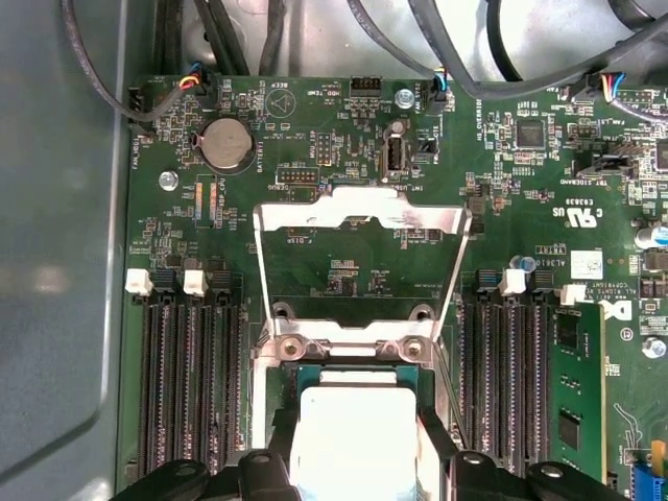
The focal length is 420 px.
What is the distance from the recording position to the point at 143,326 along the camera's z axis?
15.9cm

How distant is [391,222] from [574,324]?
0.246 feet

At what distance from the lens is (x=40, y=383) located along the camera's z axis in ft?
0.395

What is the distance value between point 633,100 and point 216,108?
6.76 inches

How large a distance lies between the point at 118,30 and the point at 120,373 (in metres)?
0.132

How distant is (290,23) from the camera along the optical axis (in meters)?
0.186

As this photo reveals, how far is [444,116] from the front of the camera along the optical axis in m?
0.169

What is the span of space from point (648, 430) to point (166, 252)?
8.02 inches

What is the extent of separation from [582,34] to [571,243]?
0.325ft

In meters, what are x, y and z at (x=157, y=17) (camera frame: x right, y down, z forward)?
(-0.077, -0.105, 0.181)

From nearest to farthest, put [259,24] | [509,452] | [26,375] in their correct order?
[26,375]
[509,452]
[259,24]

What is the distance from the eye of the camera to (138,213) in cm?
16.5

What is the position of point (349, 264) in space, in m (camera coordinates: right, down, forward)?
(0.007, 0.004, 0.165)

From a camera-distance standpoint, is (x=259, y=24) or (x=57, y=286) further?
(x=259, y=24)

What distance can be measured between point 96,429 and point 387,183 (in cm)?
14.3

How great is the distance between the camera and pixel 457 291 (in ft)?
0.540

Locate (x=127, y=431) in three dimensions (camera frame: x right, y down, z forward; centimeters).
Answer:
(-7.9, 6.8, 15.9)

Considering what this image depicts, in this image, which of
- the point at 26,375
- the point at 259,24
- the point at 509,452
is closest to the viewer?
the point at 26,375

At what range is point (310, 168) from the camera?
167 millimetres

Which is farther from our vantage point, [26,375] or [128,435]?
[128,435]

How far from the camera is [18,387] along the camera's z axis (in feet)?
0.368

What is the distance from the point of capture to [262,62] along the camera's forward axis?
183mm
